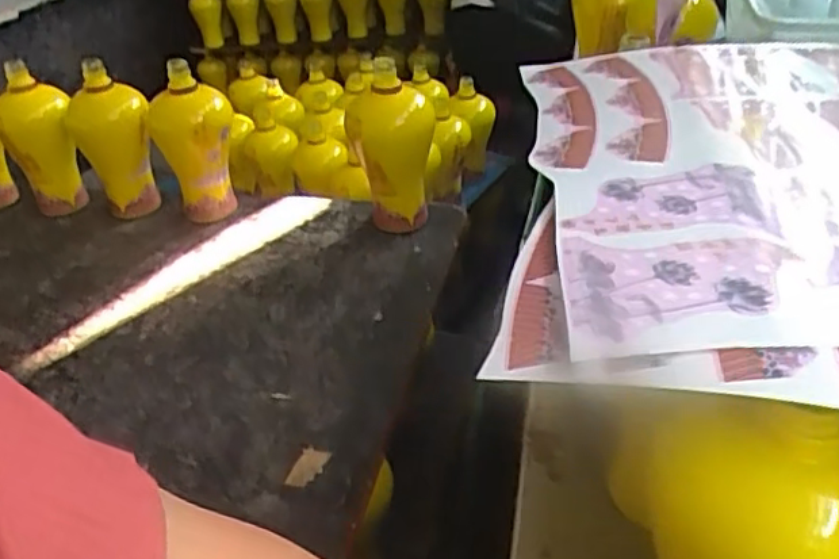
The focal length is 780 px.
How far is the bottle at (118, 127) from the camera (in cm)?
93.9
